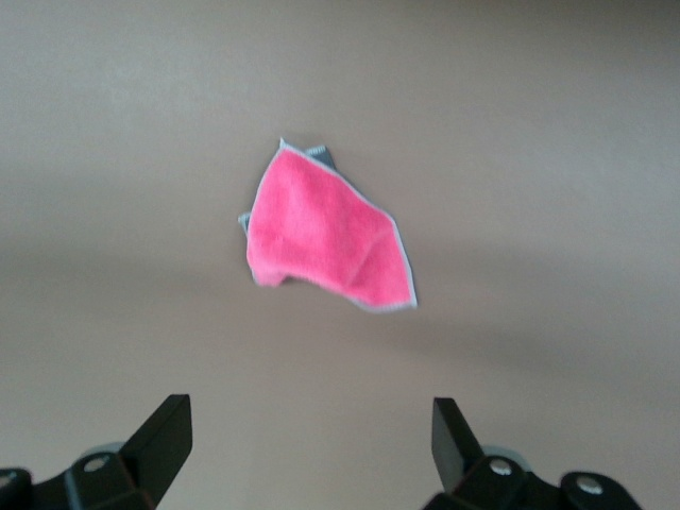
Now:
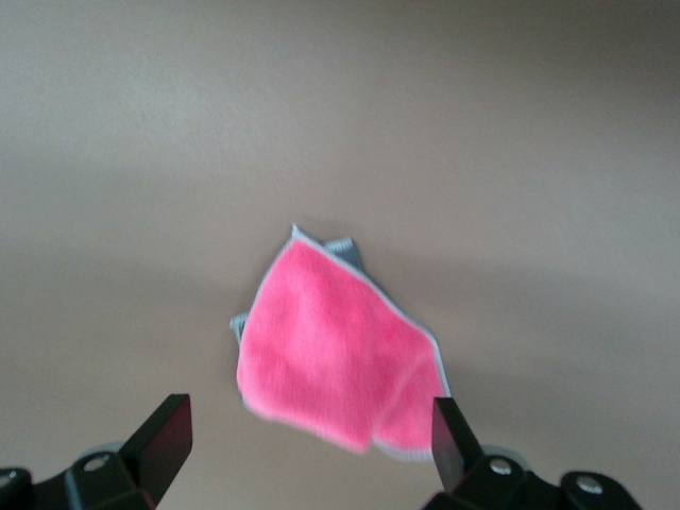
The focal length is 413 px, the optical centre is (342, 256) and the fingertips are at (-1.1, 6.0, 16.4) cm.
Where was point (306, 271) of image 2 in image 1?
[292, 171]
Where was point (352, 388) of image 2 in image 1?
[331, 247]
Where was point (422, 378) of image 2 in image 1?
[385, 247]
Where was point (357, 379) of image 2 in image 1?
[334, 242]
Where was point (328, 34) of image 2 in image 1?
out of view
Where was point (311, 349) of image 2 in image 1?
[300, 224]
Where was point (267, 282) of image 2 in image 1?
[263, 182]
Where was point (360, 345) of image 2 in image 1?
[336, 220]
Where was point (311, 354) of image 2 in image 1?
[300, 228]
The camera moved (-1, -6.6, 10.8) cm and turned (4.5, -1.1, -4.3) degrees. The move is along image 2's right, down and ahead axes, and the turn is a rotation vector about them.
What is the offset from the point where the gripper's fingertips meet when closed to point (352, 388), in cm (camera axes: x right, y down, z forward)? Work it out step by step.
Match in image 1: (331, 247)
Lens distortion: small
Without the rotation = (331, 247) rotated by (-4.5, 1.1, 4.3) degrees = (338, 279)
Parallax in y = 279 - 388 = -109 px
Pixels from centre = 279 - 256 = 23 px
Depth = (focal length · move down - pixels from centre · move ahead) / parallax = (413 · (-6.6) - 23 · 10.8) / (-109) = (-2725.8 - 248.4) / (-109) = -2974.2 / (-109) = 27.3 cm
Right of the camera = (x - centre x) · depth / focal length = (352 - 342) · 27.3 / 413 = 0.7 cm
Down from the camera = (y - centre y) · depth / focal length = (388 - 256) · 27.3 / 413 = 8.7 cm
Offset = (right, down, depth) - fingertips = (0.7, 8.7, 27.3) - (-1.1, 6.0, 16.4) = (1.8, 2.7, 10.9) cm
Is that point where the fingertips would close? no
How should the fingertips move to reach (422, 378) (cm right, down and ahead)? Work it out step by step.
Match in image 1: (385, 247)
Lens distortion: small
Without the rotation = (385, 247) rotated by (-4.5, 1.1, 4.3) degrees = (392, 283)
Parallax in y = 283 - 378 = -95 px
Pixels from centre = 283 - 256 = 27 px
Depth = (focal length · move down - pixels from centre · move ahead) / parallax = (413 · (-6.6) - 27 · 10.8) / (-95) = (-2725.8 - 291.6) / (-95) = -3017.4 / (-95) = 31.8 cm
Right of the camera = (x - centre x) · depth / focal length = (422 - 342) · 31.8 / 413 = 6.2 cm
Down from the camera = (y - centre y) · depth / focal length = (378 - 256) · 31.8 / 413 = 9.4 cm
Offset = (right, down, depth) - fingertips = (6.2, 9.4, 31.8) - (-1.1, 6.0, 16.4) = (7.3, 3.4, 15.4) cm
Is that point where the fingertips would close? no
